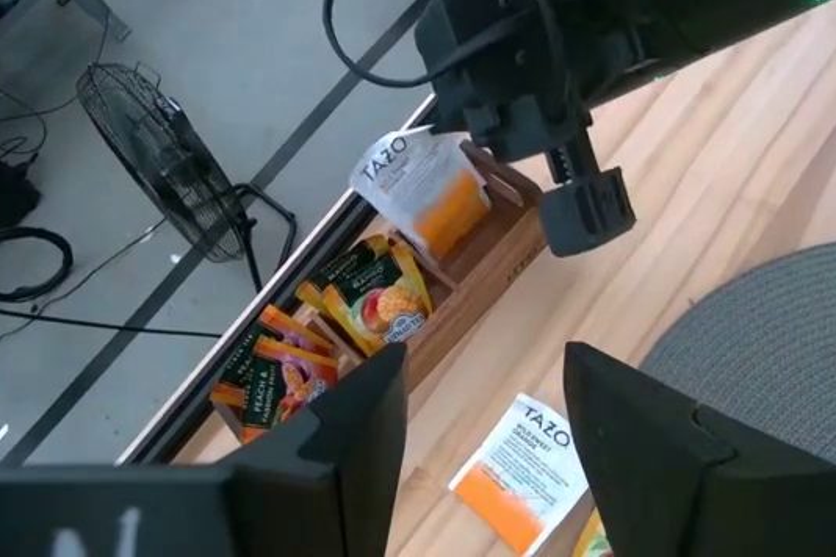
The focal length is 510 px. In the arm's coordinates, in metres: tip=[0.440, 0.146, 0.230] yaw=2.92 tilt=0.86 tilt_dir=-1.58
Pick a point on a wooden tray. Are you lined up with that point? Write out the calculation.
Wooden tray: at (472, 277)
Spot straight below the gripper: (552, 484)
Offset right in the picture: about -0.036 m
Offset up in the picture: about 0.118 m
Picture right, in the arm's axes = (cos(yaw), sin(yaw)) = (cos(2.92), sin(2.92)) = (-0.976, 0.220)
Picture up, in the arm's axes = (-sin(yaw), cos(yaw)) = (-0.220, -0.976)
Move = offset right * picture right + offset up * picture up = -0.036 * (-0.976, 0.220) + 0.118 * (-0.220, -0.976) = (0.009, -0.123) m
Target = tip + move = (0.440, 0.146) + (0.009, -0.123) = (0.449, 0.023) m
Length of the move = sqrt(0.009^2 + (-0.123)^2) = 0.123 m
Lined up (within 0.02 m)? 0.123 >= 0.02, so no
